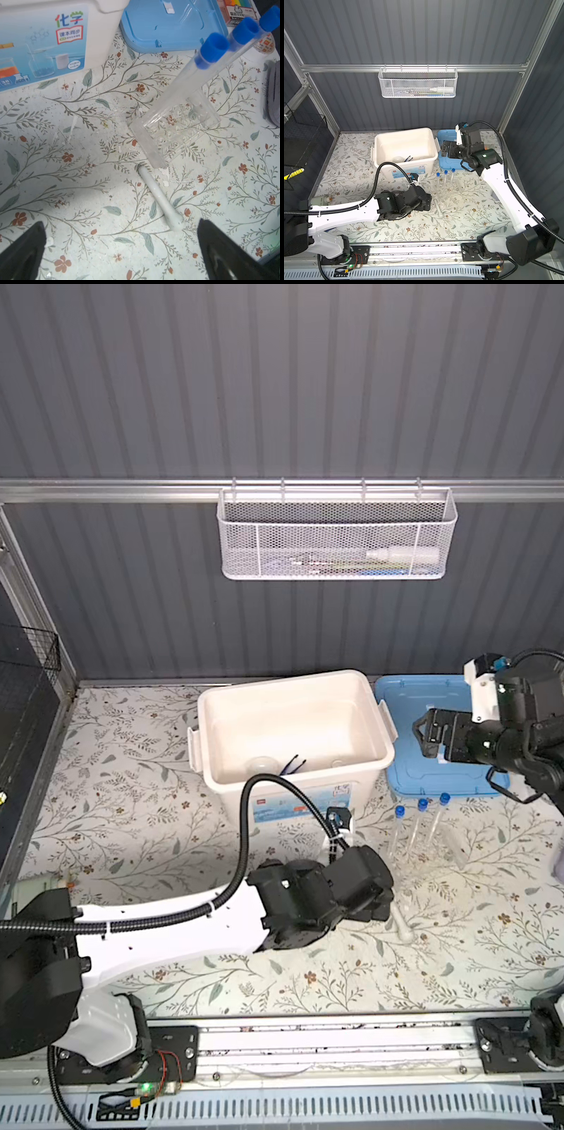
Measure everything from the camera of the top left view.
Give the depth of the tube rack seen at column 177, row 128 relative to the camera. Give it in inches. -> 11.3 in
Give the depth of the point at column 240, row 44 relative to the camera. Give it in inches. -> 5.3 in
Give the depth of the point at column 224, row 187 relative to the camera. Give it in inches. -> 11.6 in
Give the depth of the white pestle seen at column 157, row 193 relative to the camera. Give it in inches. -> 9.2 in
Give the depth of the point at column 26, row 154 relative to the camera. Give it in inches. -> 7.6 in
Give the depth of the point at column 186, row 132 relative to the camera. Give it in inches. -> 11.4 in
